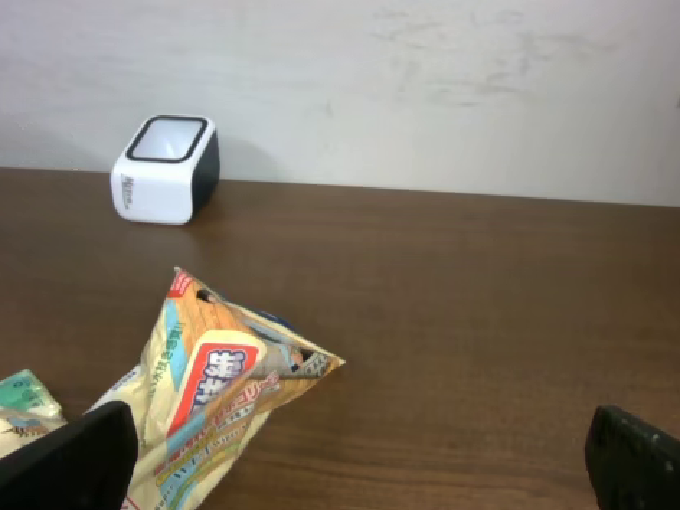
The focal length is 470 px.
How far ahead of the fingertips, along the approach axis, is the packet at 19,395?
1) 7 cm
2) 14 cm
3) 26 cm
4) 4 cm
2
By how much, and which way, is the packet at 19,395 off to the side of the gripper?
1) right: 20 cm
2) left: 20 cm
2
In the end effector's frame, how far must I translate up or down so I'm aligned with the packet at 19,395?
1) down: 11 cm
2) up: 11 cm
1
